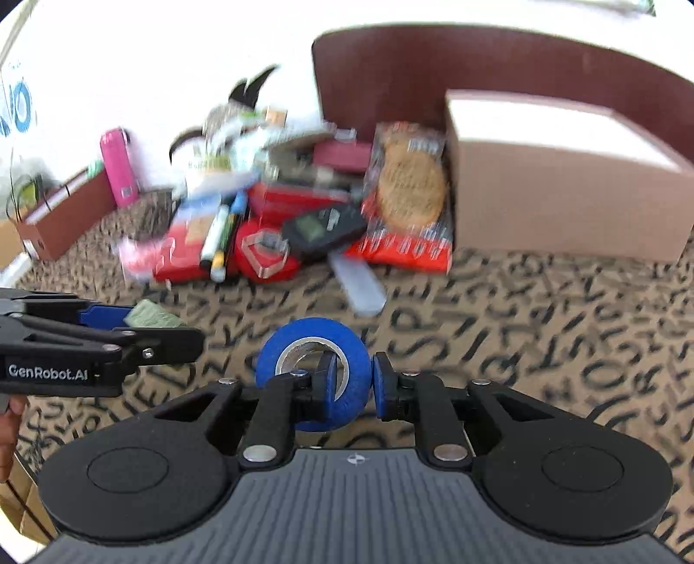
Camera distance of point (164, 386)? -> 22.3 centimetres
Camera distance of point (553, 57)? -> 34.8 centimetres
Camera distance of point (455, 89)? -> 42.9 centimetres
